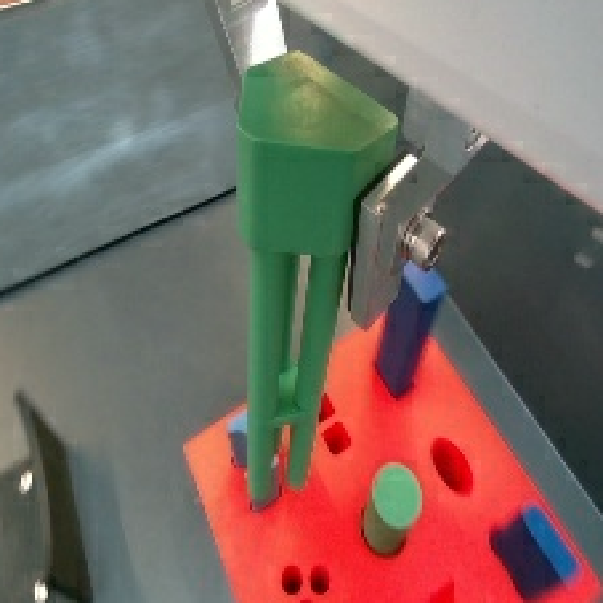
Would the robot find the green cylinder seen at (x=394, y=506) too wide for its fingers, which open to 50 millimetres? No
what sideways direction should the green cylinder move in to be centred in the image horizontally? left
